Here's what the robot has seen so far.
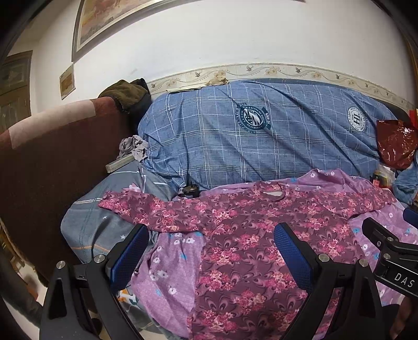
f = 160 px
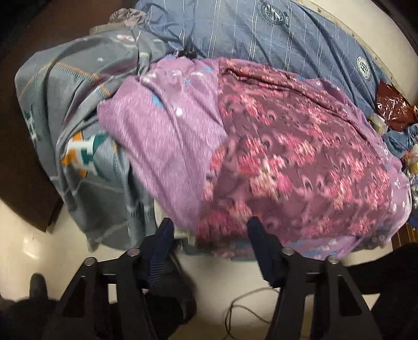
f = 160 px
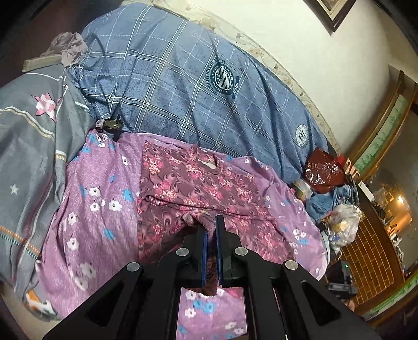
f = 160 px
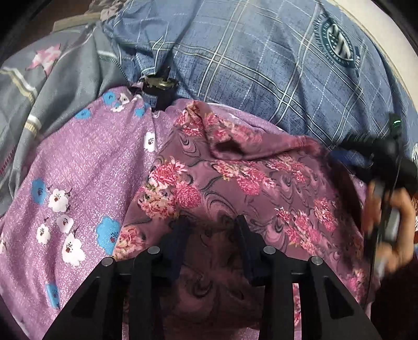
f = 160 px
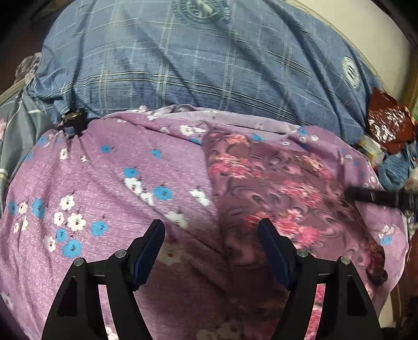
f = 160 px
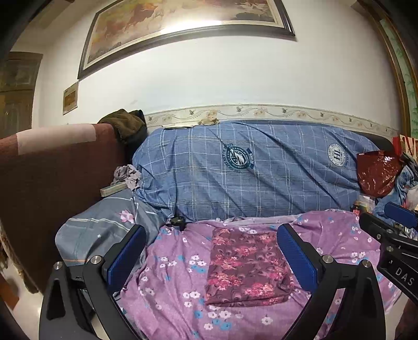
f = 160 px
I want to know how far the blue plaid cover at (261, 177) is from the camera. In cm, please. 75.8
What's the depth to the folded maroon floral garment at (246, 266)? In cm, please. 43.0
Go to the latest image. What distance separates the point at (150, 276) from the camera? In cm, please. 37.7
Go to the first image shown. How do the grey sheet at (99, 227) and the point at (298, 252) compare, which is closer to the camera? point at (298, 252)
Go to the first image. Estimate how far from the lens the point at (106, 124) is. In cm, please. 64.4
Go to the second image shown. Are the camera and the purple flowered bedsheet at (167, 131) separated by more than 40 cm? no
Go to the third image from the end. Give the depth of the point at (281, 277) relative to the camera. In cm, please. 5.8
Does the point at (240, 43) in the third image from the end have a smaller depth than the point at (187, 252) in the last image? yes
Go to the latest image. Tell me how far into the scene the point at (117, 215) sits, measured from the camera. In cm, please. 55.6
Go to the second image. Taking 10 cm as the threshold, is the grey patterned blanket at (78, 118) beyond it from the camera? yes
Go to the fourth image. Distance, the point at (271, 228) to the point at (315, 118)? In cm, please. 22.7
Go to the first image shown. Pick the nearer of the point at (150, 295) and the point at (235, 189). point at (150, 295)
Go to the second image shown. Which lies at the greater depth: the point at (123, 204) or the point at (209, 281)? point at (209, 281)
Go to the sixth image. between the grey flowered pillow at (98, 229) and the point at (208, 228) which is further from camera point at (208, 228)
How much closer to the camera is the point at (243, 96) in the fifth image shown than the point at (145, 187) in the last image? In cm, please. 46.2
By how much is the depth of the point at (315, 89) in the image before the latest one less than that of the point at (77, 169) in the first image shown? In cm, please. 17.4
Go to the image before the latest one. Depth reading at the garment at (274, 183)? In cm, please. 18.5
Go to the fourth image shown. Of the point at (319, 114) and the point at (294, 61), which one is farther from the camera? point at (319, 114)
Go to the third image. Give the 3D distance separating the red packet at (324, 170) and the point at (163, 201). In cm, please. 90.1
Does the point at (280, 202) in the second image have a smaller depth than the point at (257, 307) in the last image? yes
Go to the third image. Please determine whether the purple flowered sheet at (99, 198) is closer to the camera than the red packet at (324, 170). yes
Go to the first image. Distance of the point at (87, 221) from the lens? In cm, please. 37.2
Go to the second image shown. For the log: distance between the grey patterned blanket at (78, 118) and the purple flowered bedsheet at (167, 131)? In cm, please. 14.3
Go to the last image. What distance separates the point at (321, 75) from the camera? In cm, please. 84.6
